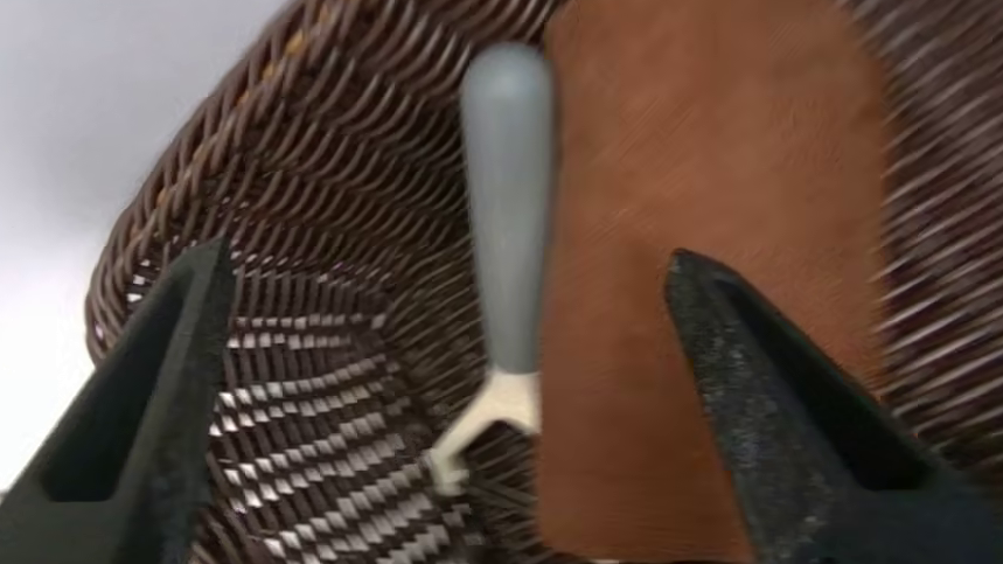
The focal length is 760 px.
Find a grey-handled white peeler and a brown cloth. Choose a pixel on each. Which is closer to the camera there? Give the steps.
Grey-handled white peeler: at (506, 84), depth ≈ 18.7 cm
Brown cloth: at (718, 78), depth ≈ 15.5 cm
Depths: 15.5 < 18.7
Answer: brown cloth
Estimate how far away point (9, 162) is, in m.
0.216
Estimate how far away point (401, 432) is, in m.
0.273
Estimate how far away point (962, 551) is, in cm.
7.2
